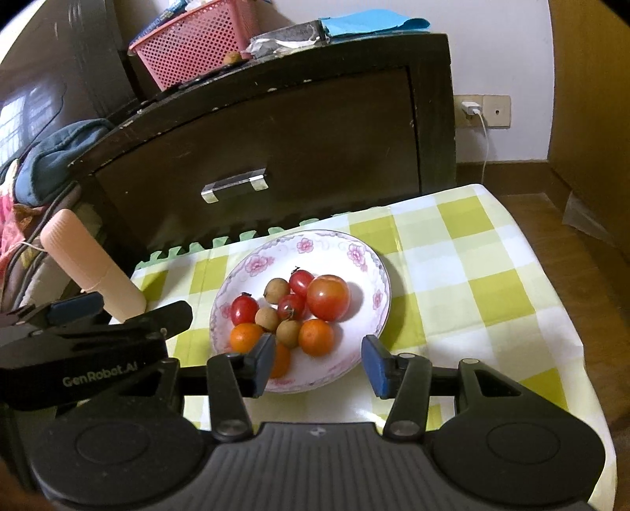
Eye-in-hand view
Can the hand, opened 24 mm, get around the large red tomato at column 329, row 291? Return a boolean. False
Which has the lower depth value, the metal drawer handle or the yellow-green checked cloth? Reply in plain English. The closer one is the yellow-green checked cloth.
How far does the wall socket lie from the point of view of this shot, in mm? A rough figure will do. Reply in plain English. Estimated at 567 mm.
